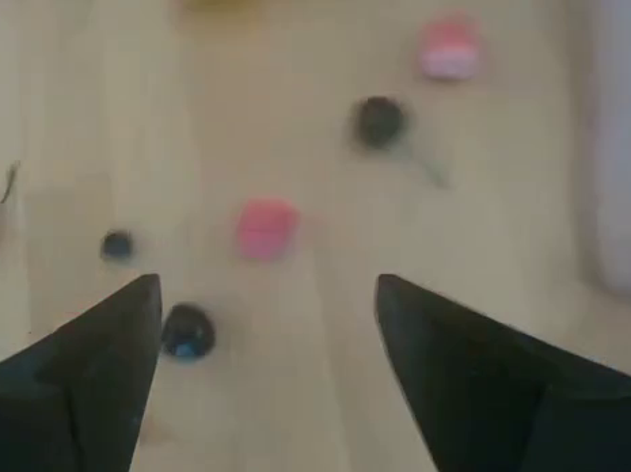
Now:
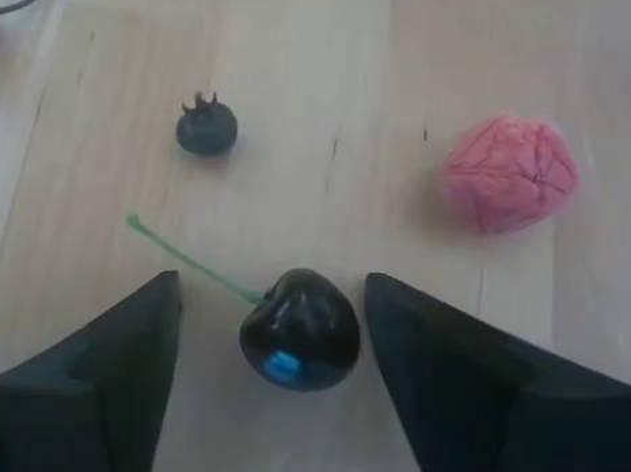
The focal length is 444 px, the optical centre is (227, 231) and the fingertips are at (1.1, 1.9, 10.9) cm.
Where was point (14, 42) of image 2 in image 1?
[3, 227]
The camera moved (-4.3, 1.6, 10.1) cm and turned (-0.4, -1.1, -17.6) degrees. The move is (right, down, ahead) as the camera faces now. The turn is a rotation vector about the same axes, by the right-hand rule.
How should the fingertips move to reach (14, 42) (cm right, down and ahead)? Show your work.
Match in image 1: (3, 227)
Lens distortion: small
Without the rotation = (3, 227) rotated by (0.4, 1.1, 17.6) degrees = (25, 158)
Shift in y = 158 - 42 = 116 px
Pixels from centre = 158 - 231 = -73 px
Depth = (focal length * move down - pixels from centre * move ahead) / shift = (444 * 1.6 - (-73) * 10.1) / 116 = (710.4 - (-737.3)) / 116 = 1447.7 / 116 = 12.5 cm
Right of the camera = (x - centre x) * depth / focal length = (14 - 227) * 12.5 / 444 = -6.0 cm
Down from the camera = (y - centre y) * depth / focal length = (42 - 231) * 12.5 / 444 = -5.3 cm
From the fingertips = (right, down, depth) - fingertips = (-6.0, -5.3, 12.5) - (1.1, 1.9, 10.9) = (-7.1, -7.2, 1.6) cm
If I closed now, would that point be between the fingertips? no
